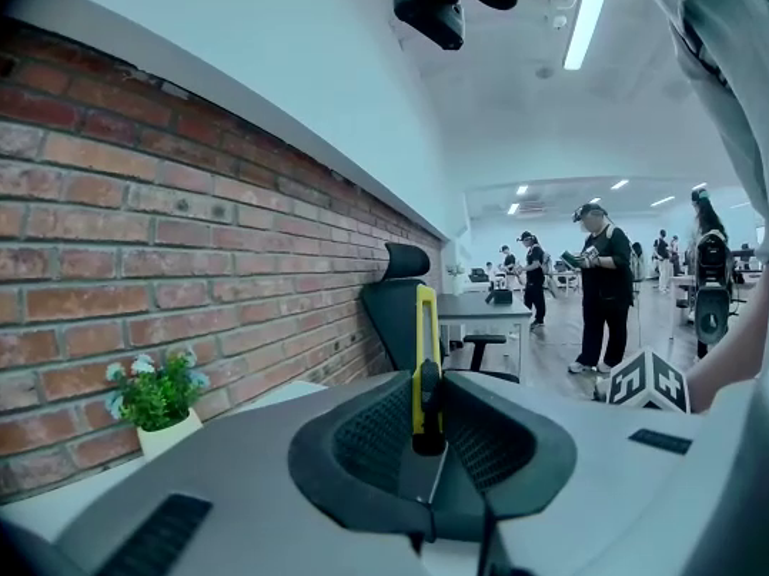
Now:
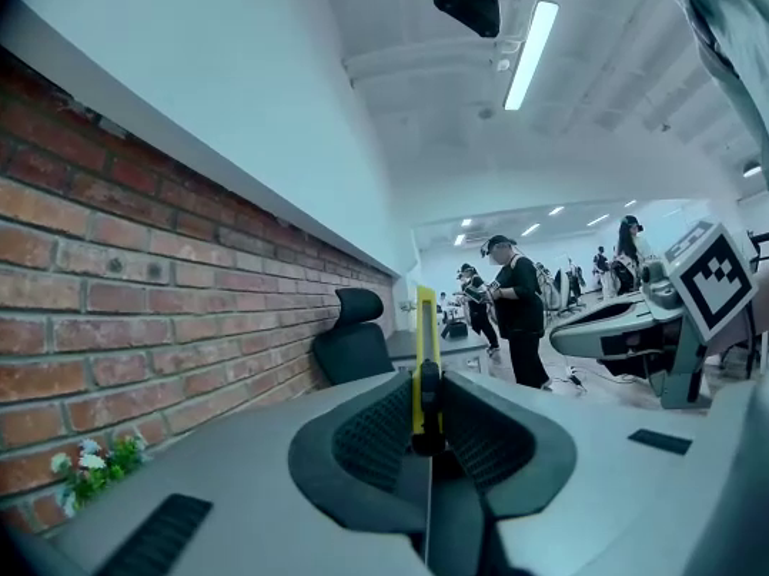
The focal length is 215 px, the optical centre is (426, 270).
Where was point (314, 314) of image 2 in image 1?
[364, 265]
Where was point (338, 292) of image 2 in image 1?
[388, 246]
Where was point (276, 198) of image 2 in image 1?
[331, 151]
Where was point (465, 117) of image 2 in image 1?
[522, 77]
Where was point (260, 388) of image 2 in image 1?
[309, 324]
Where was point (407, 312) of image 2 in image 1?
[453, 277]
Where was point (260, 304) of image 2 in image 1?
[314, 249]
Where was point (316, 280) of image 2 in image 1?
[367, 233]
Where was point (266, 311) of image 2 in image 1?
[319, 256]
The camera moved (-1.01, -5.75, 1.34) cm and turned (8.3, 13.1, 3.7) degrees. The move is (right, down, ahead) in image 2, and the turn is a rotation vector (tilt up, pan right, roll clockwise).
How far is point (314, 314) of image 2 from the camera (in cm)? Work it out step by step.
Match in image 1: (364, 265)
Lens distortion: too large to triangulate
Depth by eye ≈ 88.7 cm
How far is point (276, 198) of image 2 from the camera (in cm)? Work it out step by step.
Match in image 1: (331, 151)
Lens distortion: too large to triangulate
Depth by eye ≈ 55.2 cm
